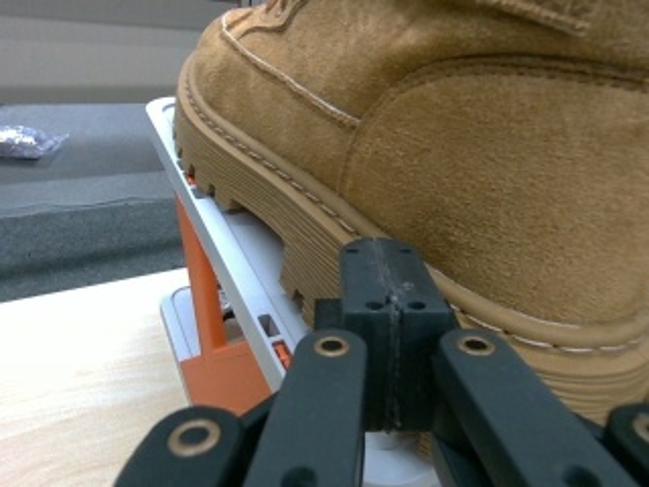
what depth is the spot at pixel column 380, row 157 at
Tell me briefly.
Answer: It's roughly 13.3 cm from the lens.
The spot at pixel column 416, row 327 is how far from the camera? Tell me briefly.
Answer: Its depth is about 7.7 cm.
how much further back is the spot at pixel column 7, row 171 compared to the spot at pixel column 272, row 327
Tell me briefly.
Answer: It's 139.4 cm deeper.
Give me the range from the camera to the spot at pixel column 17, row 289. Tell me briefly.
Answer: Roughly 116.6 cm from the viewpoint.
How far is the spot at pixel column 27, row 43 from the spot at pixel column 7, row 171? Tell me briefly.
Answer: ~56.6 cm
